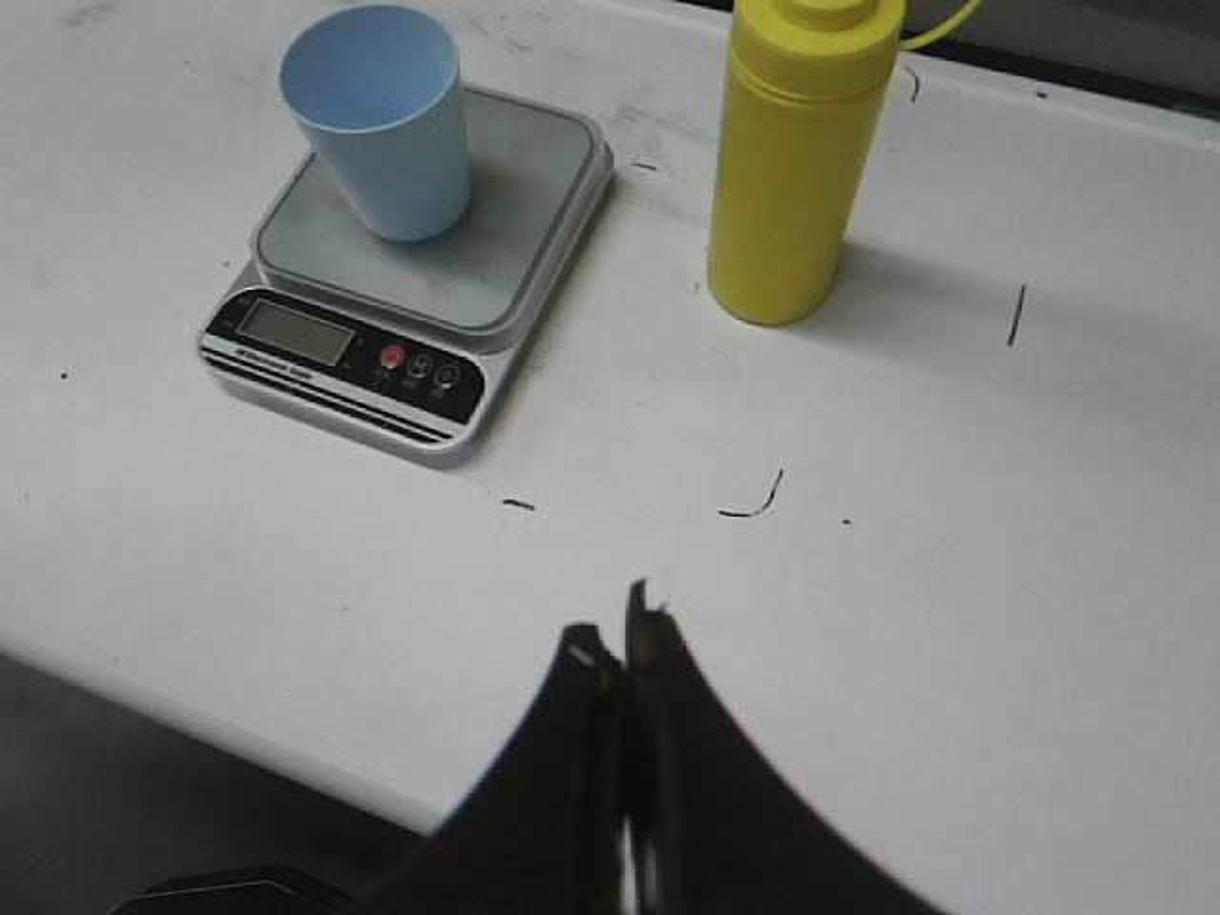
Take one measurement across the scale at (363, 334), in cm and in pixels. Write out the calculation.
Actual size ≈ 14.7 cm
Opposite edges: (284, 191), (538, 321)
Size in pixels = √((538 − 284)² + (321 − 191)²) = 285 px
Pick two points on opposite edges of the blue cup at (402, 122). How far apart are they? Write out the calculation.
Actual size ≈ 6.5 cm
Opposite edges: (304, 132), (462, 116)
Size in pixels = √((462 − 304)² + (132 − 116)²) = 159 px
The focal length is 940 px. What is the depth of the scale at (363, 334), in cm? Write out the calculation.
Distance from the camera = focal length × actual size / size in pixels = 940 × 14.7 / 285 = 48.5 cm
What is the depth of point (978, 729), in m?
0.38
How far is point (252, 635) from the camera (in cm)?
40.5
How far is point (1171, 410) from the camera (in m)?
0.44
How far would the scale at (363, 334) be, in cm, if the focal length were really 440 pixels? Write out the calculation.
Distance from the camera = focal length × actual size / size in pixels = 440 × 14.7 / 285 = 22.7 cm
